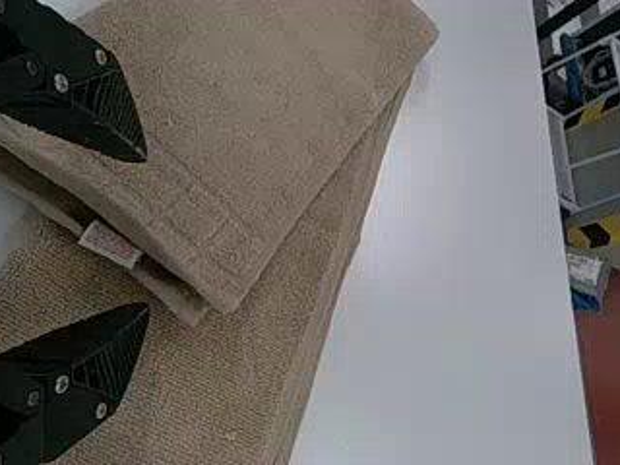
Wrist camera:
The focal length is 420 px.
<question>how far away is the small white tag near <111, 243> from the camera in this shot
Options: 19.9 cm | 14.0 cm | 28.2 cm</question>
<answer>19.9 cm</answer>
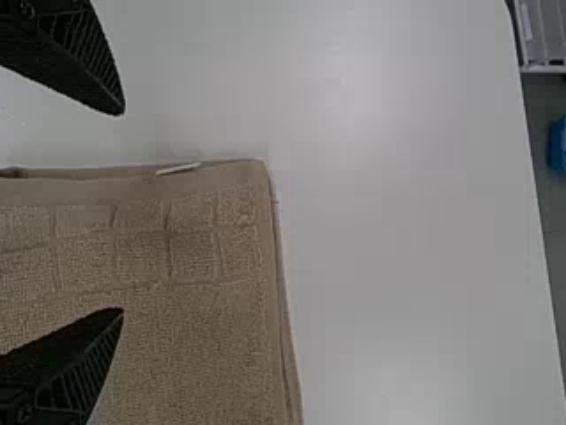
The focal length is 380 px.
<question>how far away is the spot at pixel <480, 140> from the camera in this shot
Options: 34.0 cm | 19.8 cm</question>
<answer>34.0 cm</answer>
